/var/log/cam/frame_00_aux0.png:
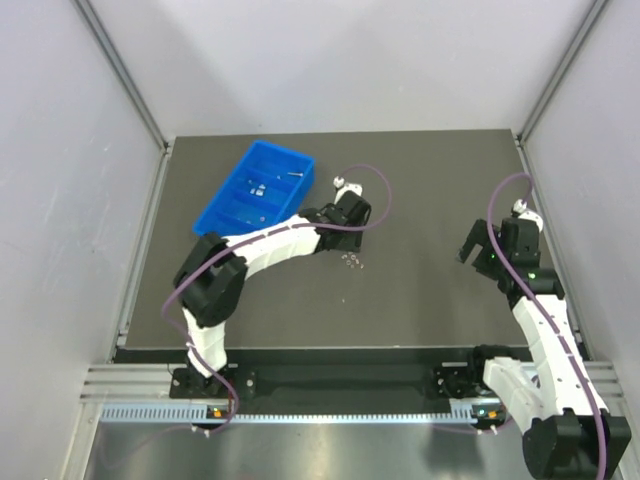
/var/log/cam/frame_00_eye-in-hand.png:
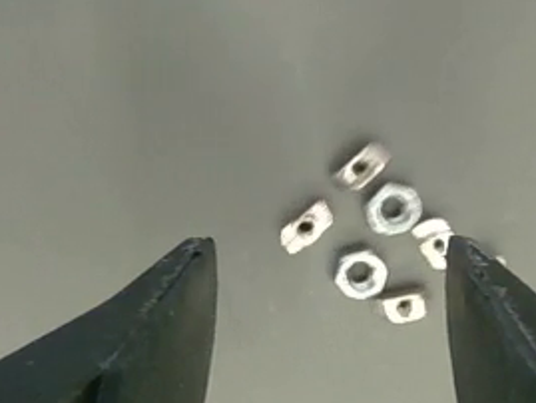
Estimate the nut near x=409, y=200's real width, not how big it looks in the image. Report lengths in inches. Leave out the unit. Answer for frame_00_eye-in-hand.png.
0.6
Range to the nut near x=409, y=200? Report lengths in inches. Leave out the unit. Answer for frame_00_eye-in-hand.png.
8.2
